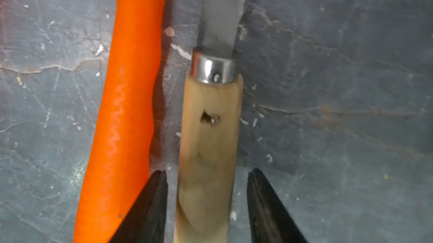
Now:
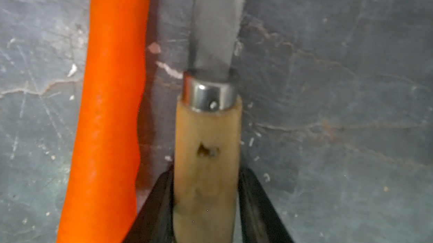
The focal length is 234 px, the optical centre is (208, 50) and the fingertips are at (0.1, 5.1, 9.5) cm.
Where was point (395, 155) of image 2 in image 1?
[395, 143]
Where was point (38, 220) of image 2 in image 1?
[63, 187]
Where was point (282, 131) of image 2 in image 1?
[283, 113]
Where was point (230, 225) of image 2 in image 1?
[228, 192]
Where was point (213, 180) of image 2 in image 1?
[213, 146]
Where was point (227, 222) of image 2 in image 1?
[224, 188]
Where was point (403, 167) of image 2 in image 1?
[403, 155]
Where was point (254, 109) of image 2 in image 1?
[257, 90]
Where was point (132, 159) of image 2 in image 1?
[147, 129]
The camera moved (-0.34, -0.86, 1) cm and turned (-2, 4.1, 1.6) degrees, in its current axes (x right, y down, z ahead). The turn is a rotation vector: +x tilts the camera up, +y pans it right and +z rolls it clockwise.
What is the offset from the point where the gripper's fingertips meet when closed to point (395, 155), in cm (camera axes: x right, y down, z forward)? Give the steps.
Match in image 1: (395, 143)
Lens distortion: small
Without the rotation = (395, 143) rotated by (2, -4.1, -1.6) degrees = (369, 124)
Disparity in y = 124 - 155 = -31 px
Pixels from centre = 124 - 50 = 74 px
Depth = (focal length · move down - pixels from centre · move ahead) / disparity = (234 · (-0.86) - 74 · 1) / (-31) = (-201.24 - 74) / (-31) = -275.24 / (-31) = 8.9 cm
Right of the camera ≈ 7.1 cm
Down from the camera ≈ 3.8 cm
From the fingertips = (right, down, depth) - fingertips = (7.1, 3.8, 8.9) - (0.1, 5.1, 9.5) = (7.0, -1.3, -0.6) cm
Between the fingers? no
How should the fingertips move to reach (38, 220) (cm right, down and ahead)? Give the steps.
Match in image 1: (63, 187)
Lens distortion: small
Without the rotation = (63, 187) rotated by (2, -4.1, -1.6) degrees = (46, 187)
Disparity in y = 187 - 220 = -33 px
Pixels from centre = 187 - 50 = 137 px
Depth = (focal length · move down - pixels from centre · move ahead) / disparity = (234 · (-0.86) - 137 · 1) / (-33) = (-201.24 - 137) / (-33) = -338.24 / (-33) = 10.2 cm
Right of the camera ≈ -7.4 cm
Down from the camera ≈ 7.0 cm
From the fingertips = (right, down, depth) - fingertips = (-7.4, 7.0, 10.2) - (0.1, 5.1, 9.5) = (-7.5, 1.9, 0.7) cm
Between the fingers? no
